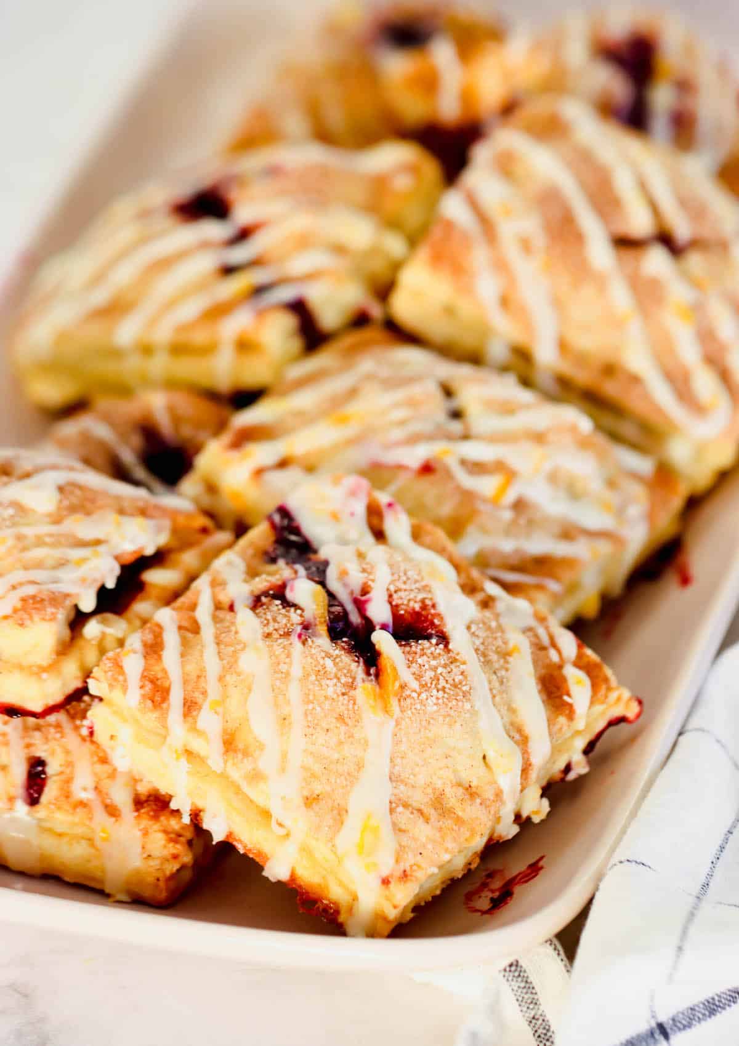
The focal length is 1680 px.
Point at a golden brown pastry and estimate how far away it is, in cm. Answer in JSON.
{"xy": [354, 706], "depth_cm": 32.6}
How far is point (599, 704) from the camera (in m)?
0.343
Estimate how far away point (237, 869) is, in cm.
35.5
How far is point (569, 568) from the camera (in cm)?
37.8
